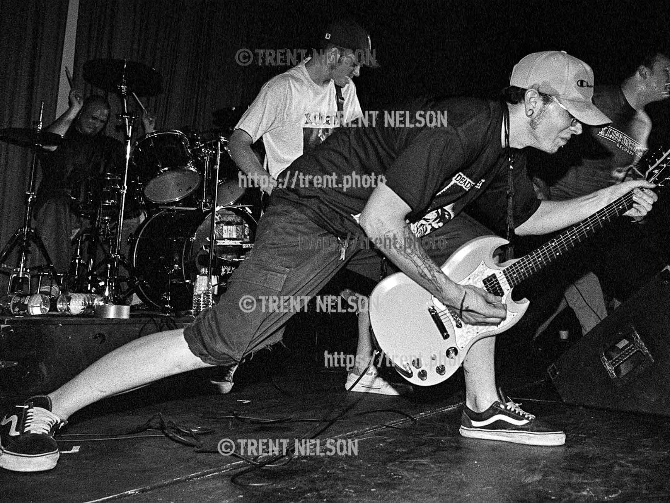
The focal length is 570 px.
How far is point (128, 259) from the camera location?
5.43m

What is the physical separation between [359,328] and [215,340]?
6.01 ft

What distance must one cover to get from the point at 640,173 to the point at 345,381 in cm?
219

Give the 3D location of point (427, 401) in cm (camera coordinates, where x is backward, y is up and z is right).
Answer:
(-320, -84, 52)

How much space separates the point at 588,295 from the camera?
4.42 metres

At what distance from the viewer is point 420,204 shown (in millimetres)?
1976

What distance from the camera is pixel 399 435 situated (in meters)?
2.42

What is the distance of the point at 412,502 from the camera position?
163cm

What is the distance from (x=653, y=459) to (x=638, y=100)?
2.64 m

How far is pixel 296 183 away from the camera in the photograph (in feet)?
7.14

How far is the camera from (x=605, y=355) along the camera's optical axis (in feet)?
9.70

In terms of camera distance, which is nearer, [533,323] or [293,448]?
[293,448]

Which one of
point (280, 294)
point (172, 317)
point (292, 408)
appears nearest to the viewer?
point (280, 294)

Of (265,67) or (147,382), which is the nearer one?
(147,382)

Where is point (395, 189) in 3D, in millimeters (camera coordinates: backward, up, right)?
(-1937, 211, 204)

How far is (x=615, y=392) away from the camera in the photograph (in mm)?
2922

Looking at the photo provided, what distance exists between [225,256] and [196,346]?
326 centimetres

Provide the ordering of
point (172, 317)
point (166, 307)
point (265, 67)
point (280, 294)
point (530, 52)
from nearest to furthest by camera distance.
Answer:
point (280, 294), point (172, 317), point (166, 307), point (530, 52), point (265, 67)

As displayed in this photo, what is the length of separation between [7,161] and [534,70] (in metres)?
5.25

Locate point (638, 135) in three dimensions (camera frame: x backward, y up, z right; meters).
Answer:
(-3.86, 0.78, 2.06)

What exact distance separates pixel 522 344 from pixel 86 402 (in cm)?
504

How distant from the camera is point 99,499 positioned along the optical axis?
1.59 meters

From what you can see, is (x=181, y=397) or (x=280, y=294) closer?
(x=280, y=294)
